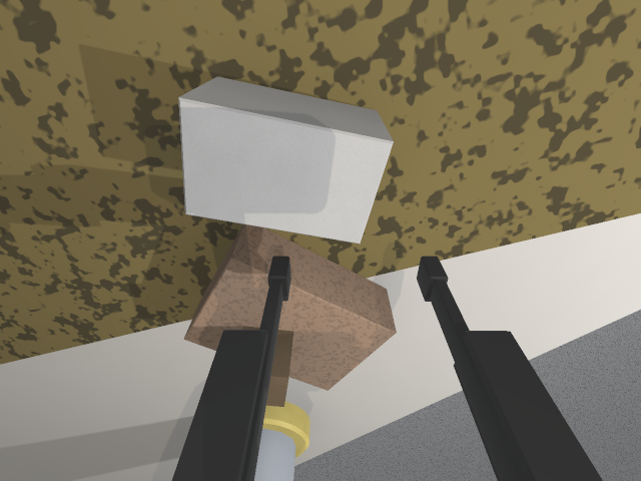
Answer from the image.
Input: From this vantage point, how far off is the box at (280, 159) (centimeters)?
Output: 11.3 cm from the camera.
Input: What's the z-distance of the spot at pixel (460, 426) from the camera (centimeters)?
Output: I'd estimate 172.3 cm.
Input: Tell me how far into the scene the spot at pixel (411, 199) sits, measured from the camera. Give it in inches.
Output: Estimated at 6.8 in.
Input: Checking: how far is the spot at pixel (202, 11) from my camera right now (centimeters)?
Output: The camera is 12.7 cm from the spot at pixel (202, 11).
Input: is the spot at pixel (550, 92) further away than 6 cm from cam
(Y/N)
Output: Y
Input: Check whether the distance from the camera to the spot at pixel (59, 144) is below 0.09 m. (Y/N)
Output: N
